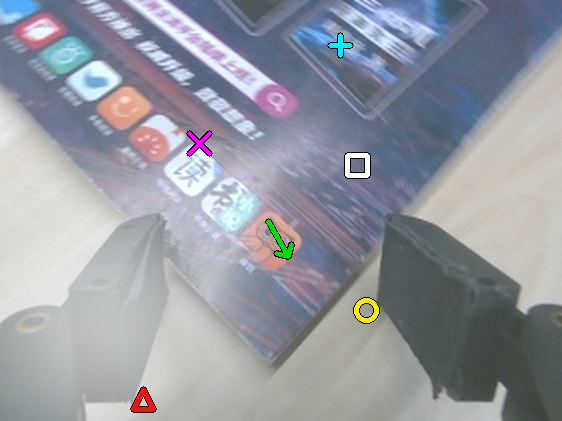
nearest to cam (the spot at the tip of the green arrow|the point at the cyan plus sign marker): The spot at the tip of the green arrow
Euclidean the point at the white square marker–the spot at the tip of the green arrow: 3.9 cm
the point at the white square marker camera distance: 13.1 cm
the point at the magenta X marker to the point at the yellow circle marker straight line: 7.5 cm
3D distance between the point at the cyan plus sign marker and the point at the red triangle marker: 14.4 cm
